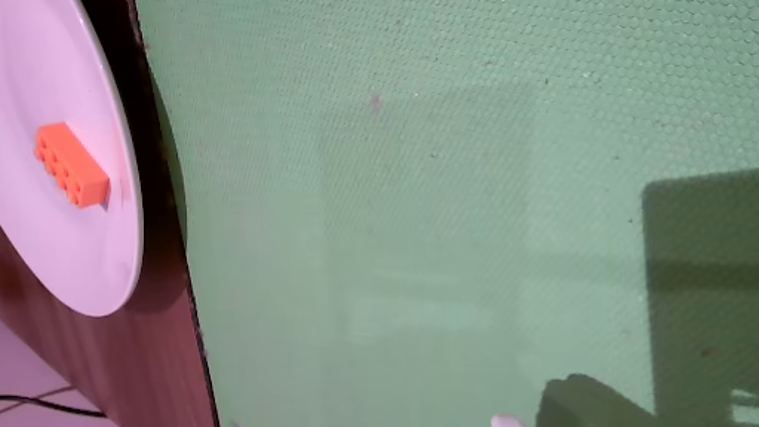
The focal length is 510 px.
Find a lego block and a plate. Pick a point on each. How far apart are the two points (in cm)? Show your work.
Lego block: pixel (67, 159), depth ≈ 22.4 cm
Plate: pixel (49, 67), depth ≈ 22.8 cm
Difference across the image ≈ 4.3 cm
Depth difference = 22.8 − 22.4 = 0.4 cm
Distance = √(difference across the image² + depth difference²) = √(4.3² + 0.4²) = 4.3 cm
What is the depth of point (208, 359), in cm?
24.5
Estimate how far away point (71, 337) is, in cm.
37.4
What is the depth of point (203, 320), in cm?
23.4
